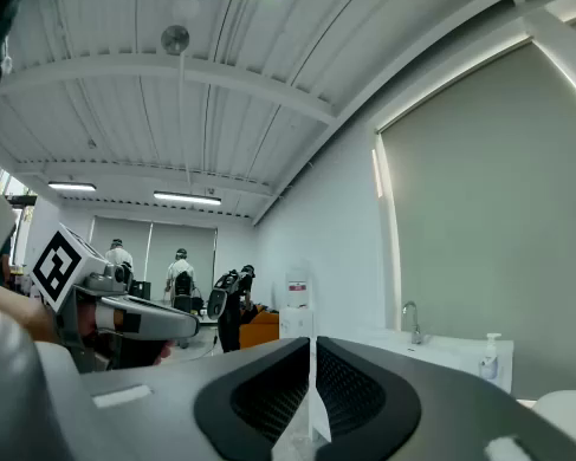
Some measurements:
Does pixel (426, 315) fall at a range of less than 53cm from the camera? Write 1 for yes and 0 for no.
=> 0
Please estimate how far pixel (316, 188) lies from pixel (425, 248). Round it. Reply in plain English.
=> About 146cm apart.
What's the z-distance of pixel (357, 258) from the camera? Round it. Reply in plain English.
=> Roughly 134cm.
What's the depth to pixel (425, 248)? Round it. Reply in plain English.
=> It's roughly 97cm from the lens.
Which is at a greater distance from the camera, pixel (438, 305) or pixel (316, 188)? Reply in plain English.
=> Pixel (316, 188) sits farther back.
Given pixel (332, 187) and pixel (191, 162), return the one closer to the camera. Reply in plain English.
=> That would be pixel (332, 187).
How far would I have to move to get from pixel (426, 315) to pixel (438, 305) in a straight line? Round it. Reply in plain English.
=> approx 11cm
